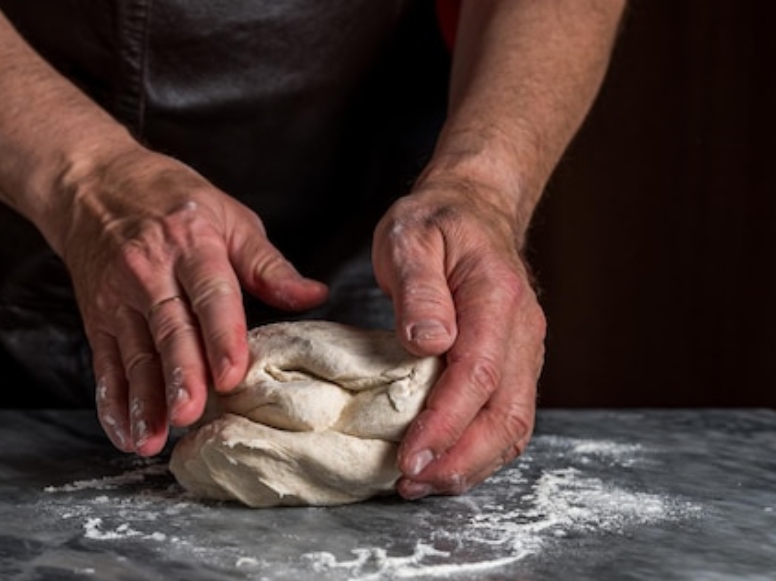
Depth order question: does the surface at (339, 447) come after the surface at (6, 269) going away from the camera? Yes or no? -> No.
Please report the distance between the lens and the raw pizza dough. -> Its depth is about 1.3 m.
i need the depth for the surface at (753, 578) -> 1.2 m from the camera.
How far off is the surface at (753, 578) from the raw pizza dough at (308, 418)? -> I get 0.3 m.
